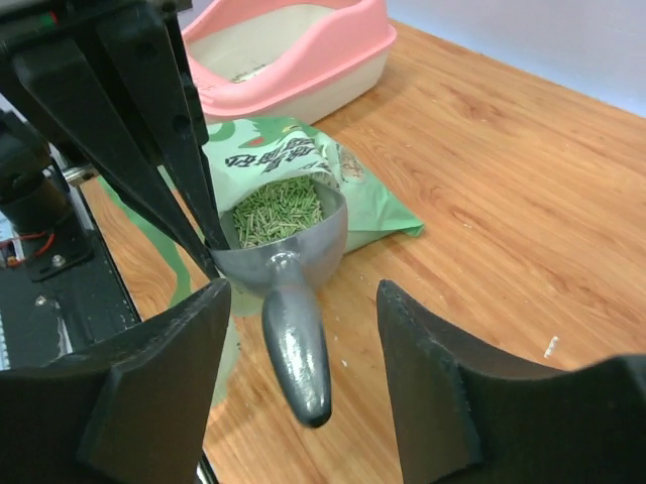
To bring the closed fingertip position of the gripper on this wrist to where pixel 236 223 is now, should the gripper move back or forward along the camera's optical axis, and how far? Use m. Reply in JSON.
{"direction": "forward", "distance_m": 0.104}

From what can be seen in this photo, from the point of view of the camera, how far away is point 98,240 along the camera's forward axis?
0.48 meters

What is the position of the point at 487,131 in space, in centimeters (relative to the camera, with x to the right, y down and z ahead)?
(24.2, -15.7, 56.7)

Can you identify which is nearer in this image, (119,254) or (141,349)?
(141,349)

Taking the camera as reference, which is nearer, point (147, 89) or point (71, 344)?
point (147, 89)

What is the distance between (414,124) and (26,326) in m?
0.55

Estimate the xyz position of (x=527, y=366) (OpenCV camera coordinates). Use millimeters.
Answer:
(38, 23, 72)

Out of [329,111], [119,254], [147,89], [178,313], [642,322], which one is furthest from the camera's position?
[329,111]

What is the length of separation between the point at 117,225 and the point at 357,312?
32.9 cm

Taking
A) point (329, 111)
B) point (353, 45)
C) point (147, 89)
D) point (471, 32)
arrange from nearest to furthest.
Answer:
point (147, 89)
point (353, 45)
point (329, 111)
point (471, 32)

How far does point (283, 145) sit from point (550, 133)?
0.42 metres

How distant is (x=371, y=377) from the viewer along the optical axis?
0.35 metres

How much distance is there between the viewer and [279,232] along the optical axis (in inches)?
9.62

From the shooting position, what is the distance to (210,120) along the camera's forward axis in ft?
1.60

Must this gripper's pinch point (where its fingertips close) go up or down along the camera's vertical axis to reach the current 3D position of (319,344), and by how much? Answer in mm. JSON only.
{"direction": "down", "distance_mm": 18}

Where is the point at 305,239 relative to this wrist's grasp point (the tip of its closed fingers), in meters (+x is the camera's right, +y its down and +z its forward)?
(-0.001, -0.020, 0.047)

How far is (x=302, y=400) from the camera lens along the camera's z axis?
0.13 metres

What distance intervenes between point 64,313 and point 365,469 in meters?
0.34

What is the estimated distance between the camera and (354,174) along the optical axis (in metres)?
0.41

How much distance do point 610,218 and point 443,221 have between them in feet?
0.61

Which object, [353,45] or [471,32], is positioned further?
[471,32]

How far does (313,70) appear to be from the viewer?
534 mm

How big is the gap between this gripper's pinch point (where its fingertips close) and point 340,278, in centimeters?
27.2

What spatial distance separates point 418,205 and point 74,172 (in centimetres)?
37.4

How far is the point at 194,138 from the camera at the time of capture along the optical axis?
17.4cm

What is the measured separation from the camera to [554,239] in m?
0.43

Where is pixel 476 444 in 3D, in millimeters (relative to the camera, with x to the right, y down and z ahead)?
(26, 34, 65)
